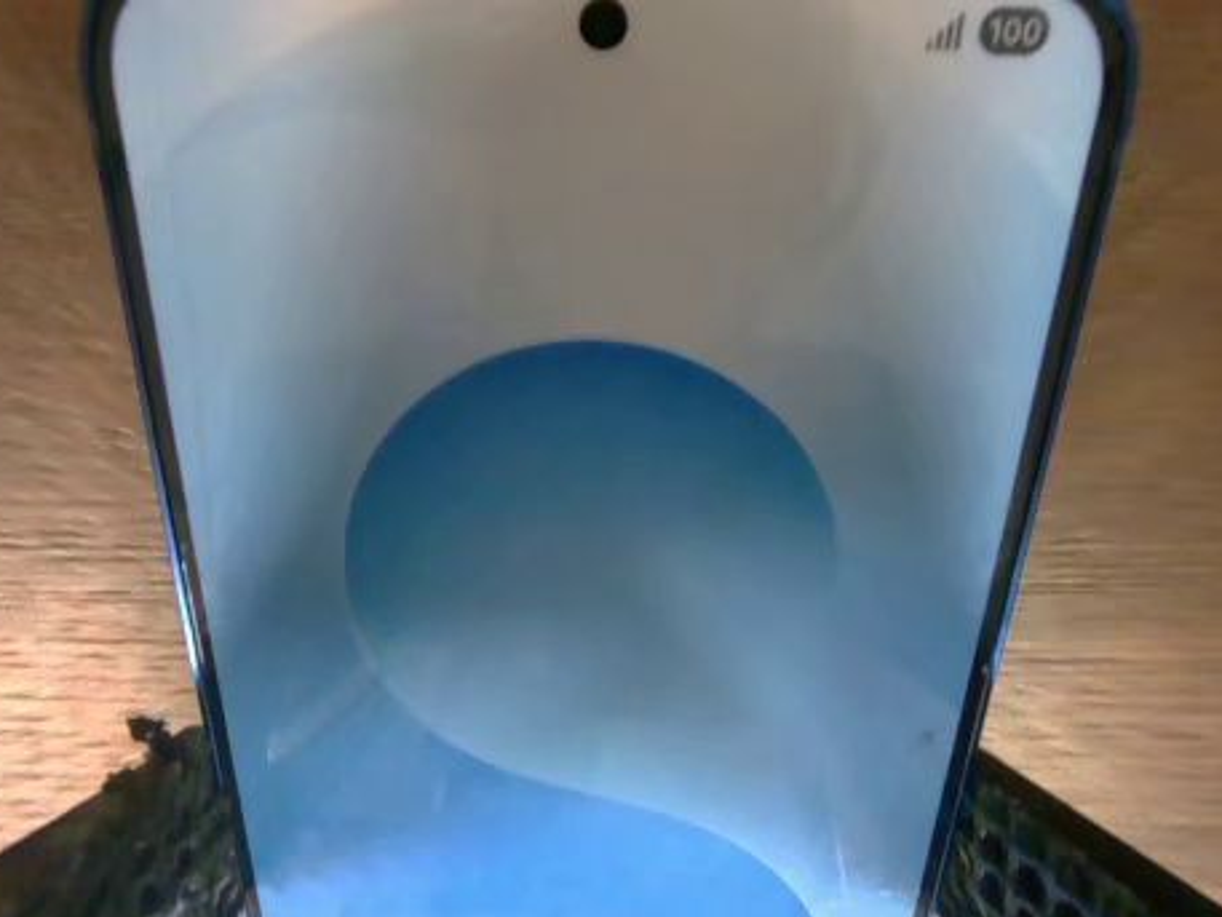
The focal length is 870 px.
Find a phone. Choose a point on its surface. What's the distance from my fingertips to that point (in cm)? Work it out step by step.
Where the fingertips would meet: pixel (594, 790), depth ≈ 9.5 cm
Phone: pixel (605, 271), depth ≈ 6.5 cm
Ahead = object depth − fingertip depth = 6.5 − 9.5 = -3.0 cm
Right of the fingertips ≈ 0.1 cm
Down from the fingertips ≈ -5.0 cm
Distance = √(ahead² + right² + down²) = √((-3.0)² + 0.1² + (-5.0)²) = 5.8 cm
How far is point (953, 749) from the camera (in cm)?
8.1
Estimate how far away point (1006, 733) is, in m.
0.12
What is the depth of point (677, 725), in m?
0.08
